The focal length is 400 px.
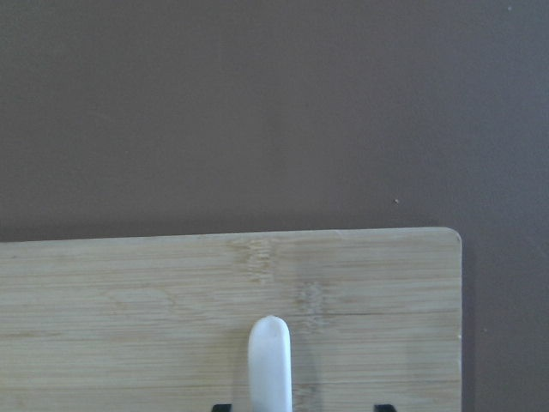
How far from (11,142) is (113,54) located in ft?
0.205

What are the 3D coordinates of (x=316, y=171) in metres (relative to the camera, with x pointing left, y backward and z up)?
(-0.019, -0.181, 0.017)

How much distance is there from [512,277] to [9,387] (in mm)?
232

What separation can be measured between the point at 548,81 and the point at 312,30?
107 mm

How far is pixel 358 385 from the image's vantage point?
0.561ft

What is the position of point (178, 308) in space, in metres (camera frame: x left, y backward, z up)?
(0.041, -0.171, -0.043)

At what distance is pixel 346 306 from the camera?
16.9 cm

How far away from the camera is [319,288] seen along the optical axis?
0.169m

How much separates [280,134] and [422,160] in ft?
0.214

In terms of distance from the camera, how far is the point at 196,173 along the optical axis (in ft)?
0.599

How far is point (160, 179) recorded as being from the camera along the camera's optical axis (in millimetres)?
183

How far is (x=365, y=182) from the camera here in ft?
0.594

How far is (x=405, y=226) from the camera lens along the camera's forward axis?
0.182 metres

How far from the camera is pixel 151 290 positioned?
170 mm

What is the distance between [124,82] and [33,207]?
0.237ft

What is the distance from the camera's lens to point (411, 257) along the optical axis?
0.167 metres

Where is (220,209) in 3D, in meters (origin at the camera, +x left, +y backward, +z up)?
(0.025, -0.184, -0.001)

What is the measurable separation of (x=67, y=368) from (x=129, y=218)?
70 mm
